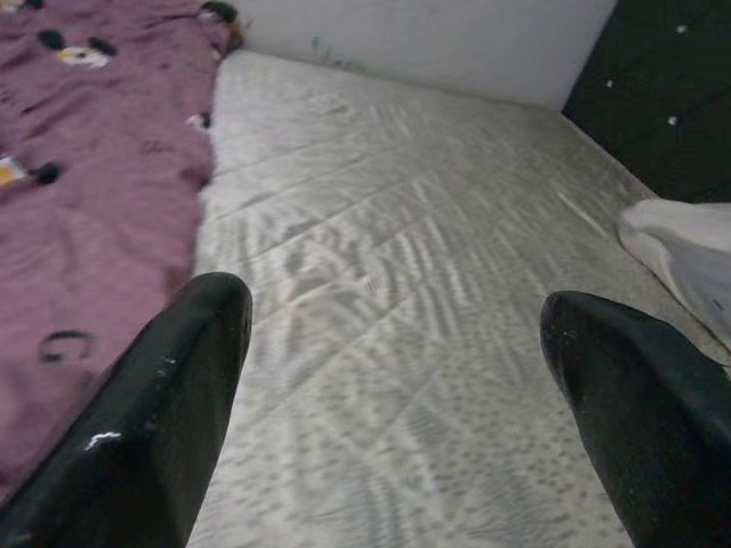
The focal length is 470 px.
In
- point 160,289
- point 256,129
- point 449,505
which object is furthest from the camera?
point 256,129

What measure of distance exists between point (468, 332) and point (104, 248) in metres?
0.464

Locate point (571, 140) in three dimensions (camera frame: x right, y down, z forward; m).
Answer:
(0.604, -0.392, 1.375)

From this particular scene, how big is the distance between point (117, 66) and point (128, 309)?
2.258 feet

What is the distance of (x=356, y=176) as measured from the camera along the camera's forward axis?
2.909ft

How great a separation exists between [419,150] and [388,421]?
71.9 centimetres

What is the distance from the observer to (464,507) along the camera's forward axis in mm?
440

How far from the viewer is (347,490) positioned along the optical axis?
42.7 centimetres

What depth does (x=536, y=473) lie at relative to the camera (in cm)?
48.6

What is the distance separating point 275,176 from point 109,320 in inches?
16.56

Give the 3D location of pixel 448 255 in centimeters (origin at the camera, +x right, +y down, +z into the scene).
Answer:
(13.0, -2.9, 75.8)

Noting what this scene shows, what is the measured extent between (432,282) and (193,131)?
491 millimetres

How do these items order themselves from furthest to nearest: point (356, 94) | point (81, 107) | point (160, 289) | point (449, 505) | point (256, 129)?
point (356, 94)
point (256, 129)
point (81, 107)
point (160, 289)
point (449, 505)

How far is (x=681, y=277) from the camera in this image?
2.705ft

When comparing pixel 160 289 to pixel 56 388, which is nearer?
pixel 56 388

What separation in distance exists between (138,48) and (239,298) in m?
1.155

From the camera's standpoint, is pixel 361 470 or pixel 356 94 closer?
pixel 361 470

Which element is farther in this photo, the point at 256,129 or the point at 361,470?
the point at 256,129

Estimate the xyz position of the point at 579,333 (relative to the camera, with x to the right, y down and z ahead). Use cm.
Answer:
(4.0, 1.2, 8.9)

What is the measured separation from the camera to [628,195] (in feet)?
3.813

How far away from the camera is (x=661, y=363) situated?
0.223 feet

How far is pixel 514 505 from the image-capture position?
45.2 centimetres

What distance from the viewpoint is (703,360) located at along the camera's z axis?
0.068 metres
